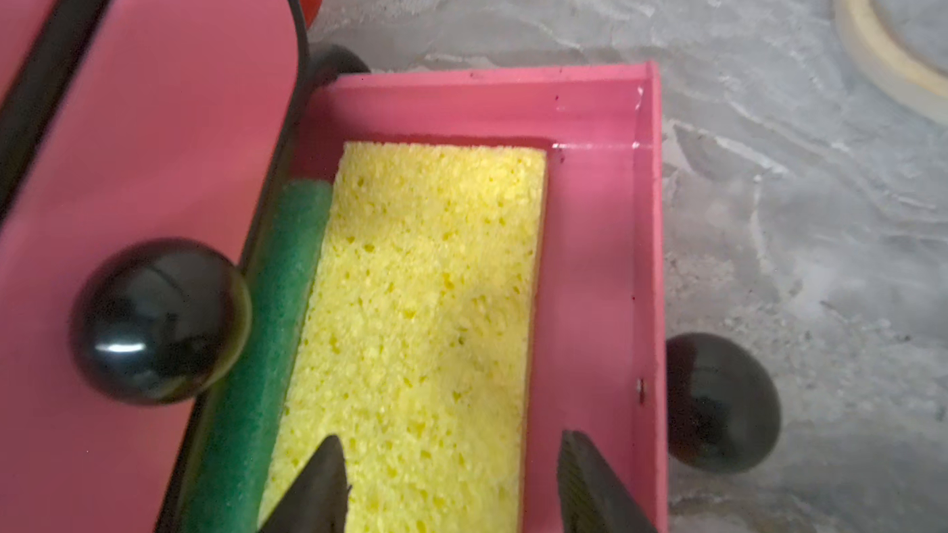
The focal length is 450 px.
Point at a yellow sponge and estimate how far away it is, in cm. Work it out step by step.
Pixel: (413, 350)
Edges: (295, 362), (527, 379)
Apparent size = sqrt((527 - 295)**2 + (379 - 362)**2) = 233 px
Actual size ~ 7.6 cm
Distance = focal length * actual size / apparent size = 450 * 7.6 / 233 = 14.7 cm
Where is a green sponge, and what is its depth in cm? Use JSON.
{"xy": [220, 519], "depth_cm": 13.5}
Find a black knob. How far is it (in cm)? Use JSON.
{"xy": [161, 313], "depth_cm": 8.6}
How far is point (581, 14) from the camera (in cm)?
19.8
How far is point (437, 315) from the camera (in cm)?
14.7
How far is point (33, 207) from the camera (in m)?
0.08
